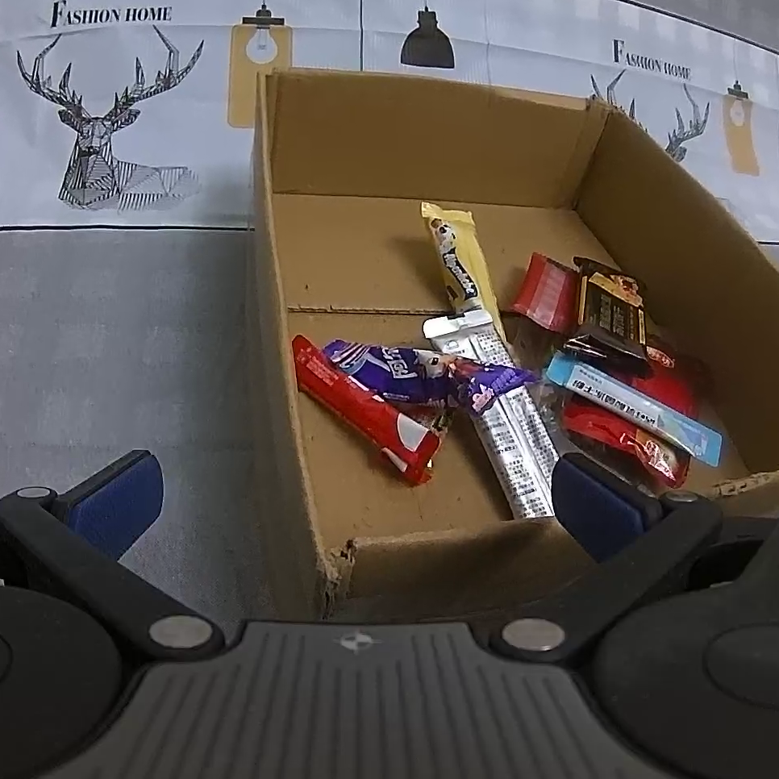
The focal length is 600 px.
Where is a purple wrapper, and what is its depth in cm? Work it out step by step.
Pixel: (397, 372)
Edges: (423, 405), (431, 350)
Span in pixels = √((431 − 423)² + (405 − 350)²) = 56 px
Physical span ≈ 2.7 cm
Depth = focal length × physical span ÷ span in pixels = 600 × 2.7 ÷ 56 = 28.9 cm
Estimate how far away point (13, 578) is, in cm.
8.2
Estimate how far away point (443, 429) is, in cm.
28.6
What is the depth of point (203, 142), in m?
0.514
